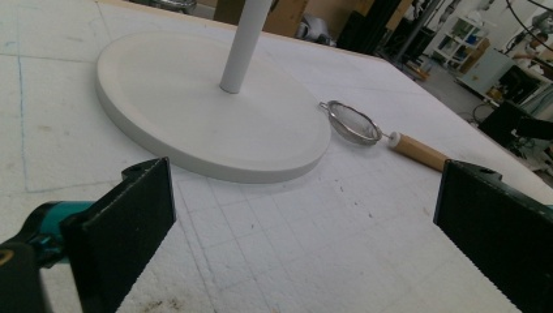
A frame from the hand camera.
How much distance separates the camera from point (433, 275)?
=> approx. 20.6cm
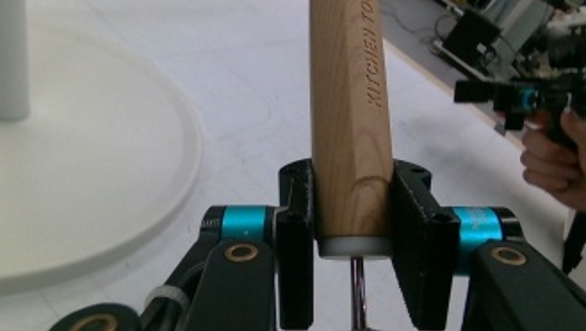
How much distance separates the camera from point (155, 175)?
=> approx. 22.6cm
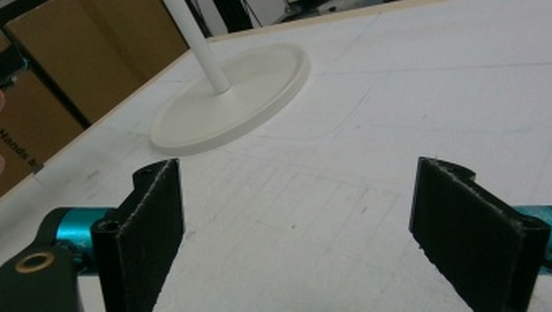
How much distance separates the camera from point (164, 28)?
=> approx. 193.6cm
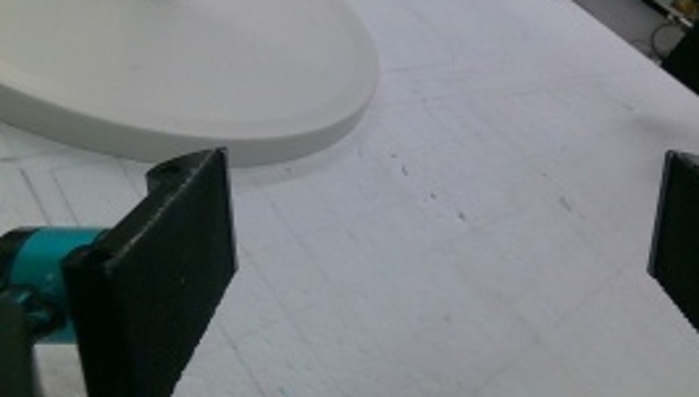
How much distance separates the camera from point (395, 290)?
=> approx. 19.3cm
